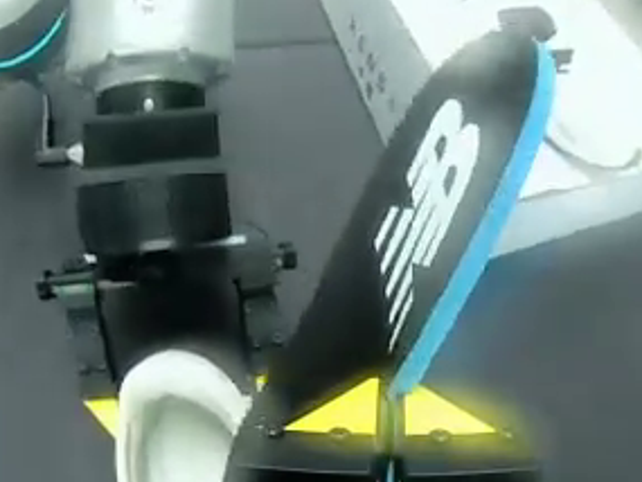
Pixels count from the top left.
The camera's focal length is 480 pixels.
A string stretched from point column 395, row 372 to point column 366, row 23 would measure 36.6 cm.
Along the camera's viewing axis, point column 395, row 372 is 10.4 cm out.
Between point column 287, row 73 and point column 571, row 282, the lens is nearest to point column 571, row 282.
